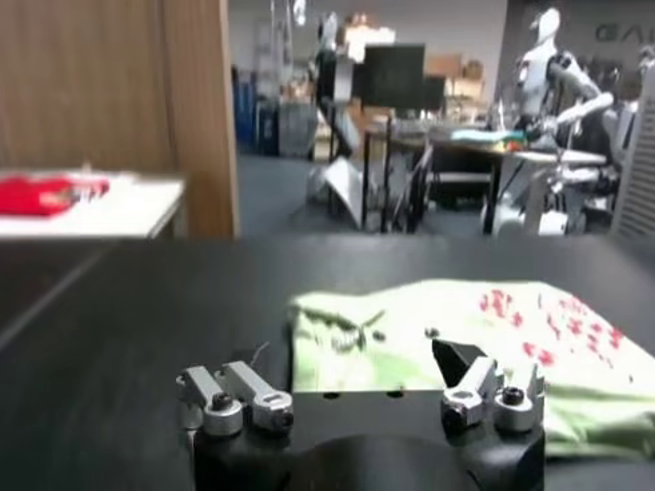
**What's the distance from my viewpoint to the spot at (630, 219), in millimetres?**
Depth: 1522 mm.

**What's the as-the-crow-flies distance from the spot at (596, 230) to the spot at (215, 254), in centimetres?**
Somewhere around 331.2 cm.

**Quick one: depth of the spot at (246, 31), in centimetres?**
Depth: 722.6 cm.

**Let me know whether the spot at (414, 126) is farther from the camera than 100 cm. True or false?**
true

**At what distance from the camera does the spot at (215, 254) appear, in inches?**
Depth: 25.0 in.

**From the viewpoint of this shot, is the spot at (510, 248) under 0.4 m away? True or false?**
false

